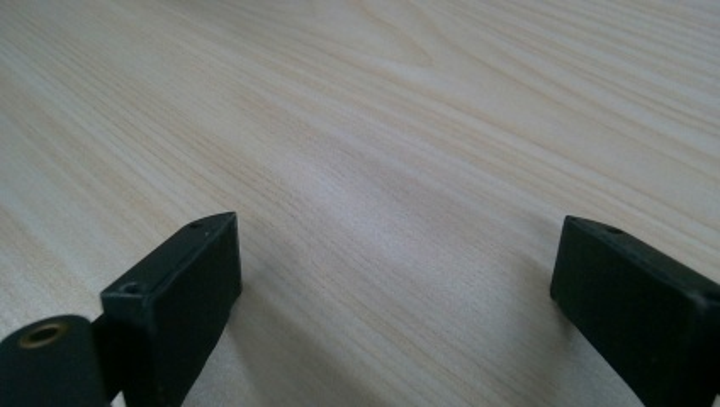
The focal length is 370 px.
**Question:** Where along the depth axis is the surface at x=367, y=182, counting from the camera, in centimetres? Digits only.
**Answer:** 11.8

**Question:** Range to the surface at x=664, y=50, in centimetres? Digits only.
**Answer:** 14.7

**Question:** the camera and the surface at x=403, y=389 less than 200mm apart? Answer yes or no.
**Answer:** Yes.

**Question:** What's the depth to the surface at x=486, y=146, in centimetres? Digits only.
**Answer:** 12.4

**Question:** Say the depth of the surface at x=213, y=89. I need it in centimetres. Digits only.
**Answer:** 13.7

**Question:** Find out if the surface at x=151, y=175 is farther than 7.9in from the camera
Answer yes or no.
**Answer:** No.

